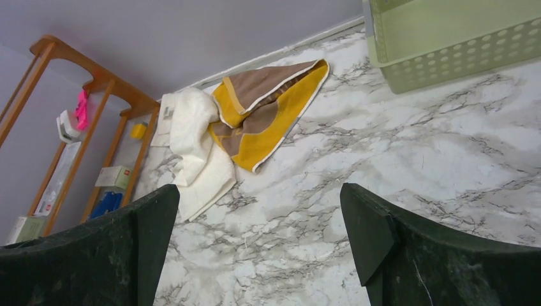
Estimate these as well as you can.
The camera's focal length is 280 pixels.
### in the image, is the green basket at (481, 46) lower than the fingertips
No.

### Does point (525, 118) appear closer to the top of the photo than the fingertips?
Yes.

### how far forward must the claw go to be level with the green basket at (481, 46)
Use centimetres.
23.4 centimetres.

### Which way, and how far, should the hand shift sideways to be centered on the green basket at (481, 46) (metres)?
0.268 metres right.

